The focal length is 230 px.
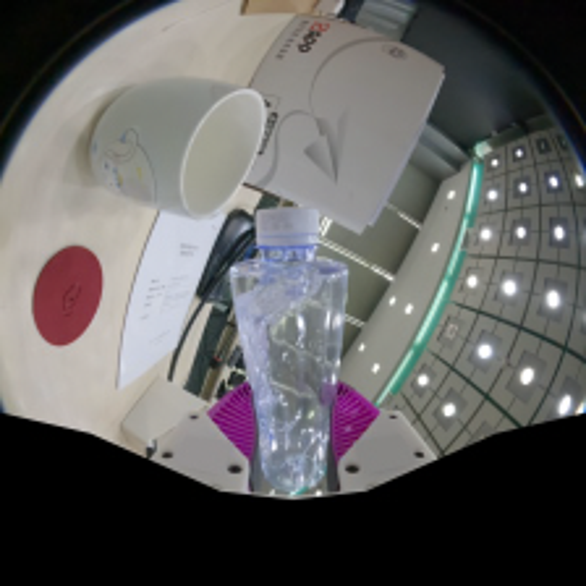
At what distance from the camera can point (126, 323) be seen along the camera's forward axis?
0.729 feet

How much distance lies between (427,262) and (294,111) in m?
4.343

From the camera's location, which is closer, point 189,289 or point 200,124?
point 200,124

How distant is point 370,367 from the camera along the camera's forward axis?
4.173 meters

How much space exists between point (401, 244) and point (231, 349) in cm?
457.0

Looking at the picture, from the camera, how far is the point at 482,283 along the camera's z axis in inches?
83.70

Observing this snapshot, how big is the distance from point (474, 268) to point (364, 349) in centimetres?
307.1

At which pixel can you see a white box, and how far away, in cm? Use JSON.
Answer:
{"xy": [362, 111], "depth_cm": 19.0}

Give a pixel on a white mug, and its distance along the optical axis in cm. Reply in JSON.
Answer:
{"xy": [179, 139], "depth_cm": 6.9}

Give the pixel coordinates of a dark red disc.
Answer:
(69, 291)

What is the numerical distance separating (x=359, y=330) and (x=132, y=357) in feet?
18.805

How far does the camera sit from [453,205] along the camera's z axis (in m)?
3.298

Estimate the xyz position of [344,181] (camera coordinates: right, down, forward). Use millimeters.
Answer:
(59, -130, 244)

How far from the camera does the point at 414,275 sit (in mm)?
4089

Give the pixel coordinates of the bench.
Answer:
(53, 197)

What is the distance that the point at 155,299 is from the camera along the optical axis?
0.917ft

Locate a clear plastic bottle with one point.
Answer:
[294, 354]

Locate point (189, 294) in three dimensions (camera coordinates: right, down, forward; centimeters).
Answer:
(-19.9, 0.5, 40.3)

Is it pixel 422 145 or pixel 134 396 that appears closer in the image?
pixel 134 396

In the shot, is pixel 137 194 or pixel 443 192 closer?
pixel 137 194

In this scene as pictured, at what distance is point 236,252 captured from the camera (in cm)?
46.0

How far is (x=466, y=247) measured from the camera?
2.710m
